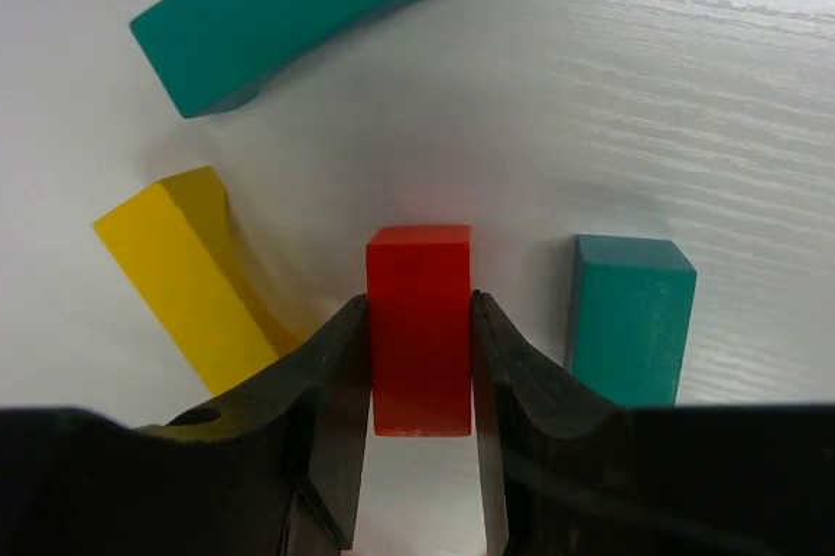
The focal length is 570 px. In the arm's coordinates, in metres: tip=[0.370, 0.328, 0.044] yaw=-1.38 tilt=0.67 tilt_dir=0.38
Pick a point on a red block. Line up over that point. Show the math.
Red block: pixel (419, 324)
Going straight down, the gripper lands at: (423, 307)
Gap right in the image ≈ 0.001 m
Gap up in the image ≈ 0.000 m
Image right, in the arm's axes = (cos(yaw), sin(yaw)) = (cos(-1.38), sin(-1.38)) = (0.190, -0.982)
Image up, in the arm's axes = (-sin(yaw), cos(yaw)) = (0.982, 0.190)
Move = gap right · image right + gap up · image up = 0.001 · (0.190, -0.982) + 0.000 · (0.982, 0.190) = (0.000, -0.001) m
Goal = tip + move = (0.370, 0.328) + (0.000, -0.001) = (0.370, 0.327) m
Length of the move = √(0.000² + (-0.001)²) = 0.001 m
Already lined up (within 0.02 m)? 0.001 < 0.02, so yes
